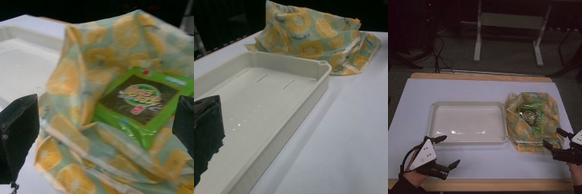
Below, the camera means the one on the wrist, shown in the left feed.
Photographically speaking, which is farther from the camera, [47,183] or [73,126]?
[47,183]

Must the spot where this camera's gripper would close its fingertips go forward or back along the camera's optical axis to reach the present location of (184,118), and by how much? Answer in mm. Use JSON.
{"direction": "back", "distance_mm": 24}

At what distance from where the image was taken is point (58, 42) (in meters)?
0.412

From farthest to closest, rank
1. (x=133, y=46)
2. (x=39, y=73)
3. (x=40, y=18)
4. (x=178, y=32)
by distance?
(x=40, y=18), (x=39, y=73), (x=133, y=46), (x=178, y=32)

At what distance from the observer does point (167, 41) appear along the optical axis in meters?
0.250

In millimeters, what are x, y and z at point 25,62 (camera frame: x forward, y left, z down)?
(394, 164, -79)

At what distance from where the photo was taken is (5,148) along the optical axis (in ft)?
0.206

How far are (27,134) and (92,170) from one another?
106 millimetres

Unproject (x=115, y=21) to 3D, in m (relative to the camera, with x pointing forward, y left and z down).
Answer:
(0.247, -0.026, -0.106)

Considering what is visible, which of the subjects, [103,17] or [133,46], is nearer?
[133,46]

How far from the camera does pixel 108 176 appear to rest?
0.162 metres

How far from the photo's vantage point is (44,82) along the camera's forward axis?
33.4 cm

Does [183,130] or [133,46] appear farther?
[133,46]

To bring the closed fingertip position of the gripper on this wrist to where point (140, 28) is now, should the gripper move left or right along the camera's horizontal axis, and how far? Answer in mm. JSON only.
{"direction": "right", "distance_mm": 60}

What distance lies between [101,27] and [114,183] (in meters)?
0.194

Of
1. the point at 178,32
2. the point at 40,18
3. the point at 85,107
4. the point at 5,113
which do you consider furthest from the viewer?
the point at 40,18

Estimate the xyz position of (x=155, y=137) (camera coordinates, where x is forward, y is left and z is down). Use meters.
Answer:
(0.211, -0.069, 0.047)

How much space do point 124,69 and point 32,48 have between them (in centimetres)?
26.8

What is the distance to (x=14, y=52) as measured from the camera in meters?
0.433

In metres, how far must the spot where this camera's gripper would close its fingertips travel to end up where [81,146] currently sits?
0.063

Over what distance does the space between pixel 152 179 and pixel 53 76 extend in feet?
0.493

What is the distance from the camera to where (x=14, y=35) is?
0.490 meters

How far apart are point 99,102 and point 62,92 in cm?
7.7

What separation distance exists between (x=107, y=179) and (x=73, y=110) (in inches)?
2.89

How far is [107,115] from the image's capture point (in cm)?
23.6

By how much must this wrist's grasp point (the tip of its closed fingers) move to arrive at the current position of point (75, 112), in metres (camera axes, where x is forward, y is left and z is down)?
(0.061, 0.025, 0.007)

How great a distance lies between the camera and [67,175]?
7.59 inches
